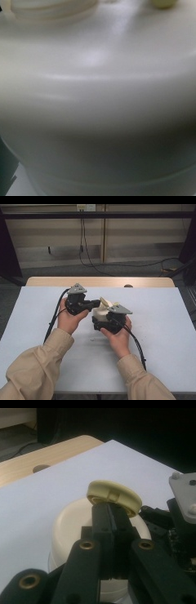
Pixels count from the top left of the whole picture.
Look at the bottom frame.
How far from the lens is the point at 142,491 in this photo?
0.380m

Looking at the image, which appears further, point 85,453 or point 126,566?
point 85,453

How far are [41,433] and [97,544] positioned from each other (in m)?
1.513

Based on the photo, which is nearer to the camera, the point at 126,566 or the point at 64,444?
the point at 126,566

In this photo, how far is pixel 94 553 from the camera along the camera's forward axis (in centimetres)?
6.6

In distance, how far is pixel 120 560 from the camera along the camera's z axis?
0.267 ft

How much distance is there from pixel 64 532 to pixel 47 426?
1391 millimetres

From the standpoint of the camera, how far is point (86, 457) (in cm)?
43.9

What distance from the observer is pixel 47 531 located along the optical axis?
26.4cm

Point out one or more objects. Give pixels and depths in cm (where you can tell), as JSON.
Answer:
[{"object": "pale yellow round lid", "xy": [114, 493]}, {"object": "bottle", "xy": [72, 526], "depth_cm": 13.2}]

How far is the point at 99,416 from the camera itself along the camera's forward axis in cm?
78.1

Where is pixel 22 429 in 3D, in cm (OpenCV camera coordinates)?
(-79.8, -80.6, 182.4)

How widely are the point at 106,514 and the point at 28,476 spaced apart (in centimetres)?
29.6

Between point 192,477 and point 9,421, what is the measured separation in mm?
1666

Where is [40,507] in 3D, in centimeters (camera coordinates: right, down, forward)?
(-9.7, 0.3, 29.2)

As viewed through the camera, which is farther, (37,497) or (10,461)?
(10,461)

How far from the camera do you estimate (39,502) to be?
30.2 cm

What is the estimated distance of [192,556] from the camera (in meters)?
0.108
